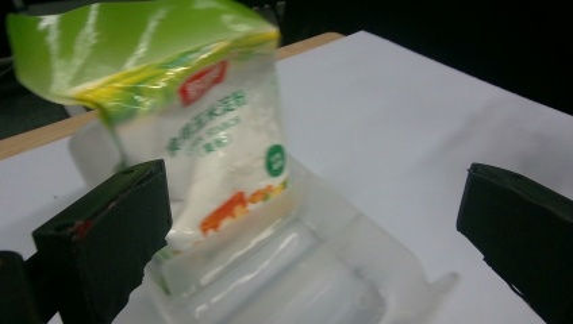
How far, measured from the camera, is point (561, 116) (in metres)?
0.444

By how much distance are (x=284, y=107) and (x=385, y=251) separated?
0.249 m

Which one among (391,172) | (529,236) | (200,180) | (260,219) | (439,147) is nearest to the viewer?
(529,236)

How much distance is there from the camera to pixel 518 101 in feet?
1.537

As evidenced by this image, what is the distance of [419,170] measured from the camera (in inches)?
13.17

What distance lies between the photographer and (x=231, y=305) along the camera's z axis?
21.4cm

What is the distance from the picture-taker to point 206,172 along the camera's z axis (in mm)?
186

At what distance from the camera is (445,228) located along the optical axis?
0.919 feet

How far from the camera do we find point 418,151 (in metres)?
0.359

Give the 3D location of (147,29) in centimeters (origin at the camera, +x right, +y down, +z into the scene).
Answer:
(-7.2, -6.9, 15.2)

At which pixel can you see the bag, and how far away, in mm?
(218, 135), 189 mm

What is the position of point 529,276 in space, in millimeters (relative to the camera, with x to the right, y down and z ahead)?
(55, 26, 66)

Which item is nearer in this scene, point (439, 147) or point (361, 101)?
point (439, 147)

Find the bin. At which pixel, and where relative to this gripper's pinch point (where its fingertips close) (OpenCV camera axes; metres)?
(325, 270), offset (0.022, 0.083, 0.126)

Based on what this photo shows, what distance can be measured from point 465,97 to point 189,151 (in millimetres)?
463

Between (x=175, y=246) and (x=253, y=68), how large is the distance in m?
0.125

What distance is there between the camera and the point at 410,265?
0.817 ft

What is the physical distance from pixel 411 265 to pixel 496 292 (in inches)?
2.72

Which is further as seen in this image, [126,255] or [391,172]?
[391,172]
